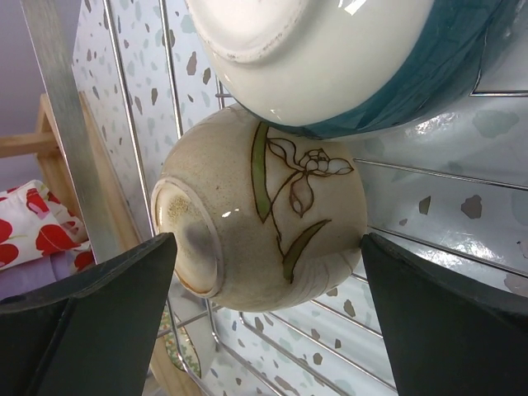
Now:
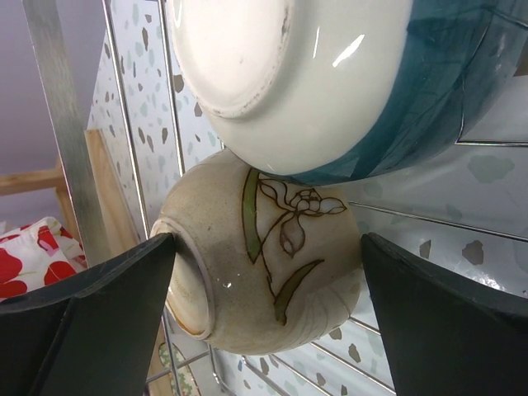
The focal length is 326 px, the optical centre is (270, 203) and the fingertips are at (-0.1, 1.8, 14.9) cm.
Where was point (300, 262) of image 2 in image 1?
[309, 222]
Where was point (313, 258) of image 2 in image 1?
[321, 218]
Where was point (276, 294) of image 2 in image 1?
[285, 253]
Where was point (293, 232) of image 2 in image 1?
[302, 192]
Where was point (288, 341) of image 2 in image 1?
[289, 298]
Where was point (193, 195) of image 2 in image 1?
[199, 154]
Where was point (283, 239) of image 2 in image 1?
[292, 199]
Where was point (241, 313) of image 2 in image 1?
[250, 272]
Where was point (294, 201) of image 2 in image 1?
[303, 161]
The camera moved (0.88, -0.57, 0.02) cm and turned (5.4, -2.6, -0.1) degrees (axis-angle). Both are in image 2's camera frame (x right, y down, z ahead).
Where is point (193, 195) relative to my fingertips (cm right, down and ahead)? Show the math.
Match in image 1: (199, 154)
Lens distortion: small
With the camera's turn undone = (199, 154) rotated by (-5.4, 2.6, 0.1) degrees = (215, 185)
Disparity in x = 215 − 193 = 22 px
Pixels from centre = 215 − 270 = -55 px
Depth = (focal length × move right − pixels from centre × move ahead) ÷ disparity = (326 × 0.88 − (-55) × 0.02) ÷ 22 = (286.88 − (-1.1)) ÷ 22 = 287.98 ÷ 22 = 13.1 cm
Right of the camera = (x − centre x) × depth ÷ focal length = (193 − 270) × 13.1 ÷ 326 = -3.1 cm
Down from the camera = (y − centre y) × depth ÷ focal length = (195 − 203) × 13.1 ÷ 326 = -0.3 cm
Offset = (right, down, depth) − fingertips = (-3.1, -0.3, 13.1) − (-0.1, 1.8, 14.9) = (-3.0, -2.1, -1.8) cm
Would the fingertips close on that exact spot? no
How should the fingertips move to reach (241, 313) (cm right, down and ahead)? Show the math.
Match in image 1: (250, 272)
Lens distortion: small
With the camera's turn undone = (250, 272) rotated by (-5.4, 2.6, 0.1) degrees = (264, 305)
Disparity in x = 264 − 241 = 23 px
Pixels from centre = 264 − 270 = -6 px
Depth = (focal length × move right − pixels from centre × move ahead) ÷ disparity = (326 × 0.88 − (-6) × 0.02) ÷ 23 = (286.88 − (-0.12)) ÷ 23 = 287 ÷ 23 = 12.5 cm
Right of the camera = (x − centre x) × depth ÷ focal length = (241 − 270) × 12.5 ÷ 326 = -1.1 cm
Down from the camera = (y − centre y) × depth ÷ focal length = (313 − 203) × 12.5 ÷ 326 = 4.2 cm
Offset = (right, down, depth) − fingertips = (-1.1, 4.2, 12.5) − (-0.1, 1.8, 14.9) = (-1.0, 2.4, -2.4) cm
Would the fingertips close on that exact spot? maybe
